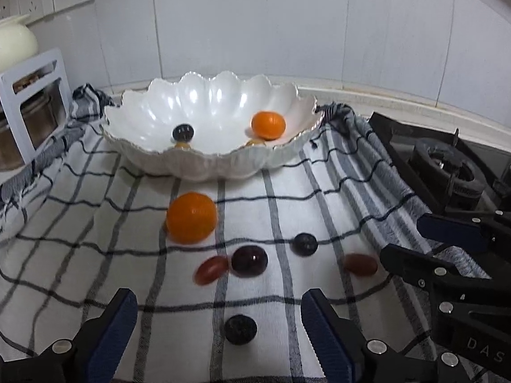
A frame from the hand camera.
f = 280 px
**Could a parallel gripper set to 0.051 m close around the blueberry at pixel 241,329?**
Yes

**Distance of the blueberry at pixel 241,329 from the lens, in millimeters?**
~175 mm

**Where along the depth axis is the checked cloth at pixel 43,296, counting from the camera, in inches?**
~8.0 in

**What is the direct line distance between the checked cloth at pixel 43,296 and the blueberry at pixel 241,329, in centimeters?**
~17.5 cm

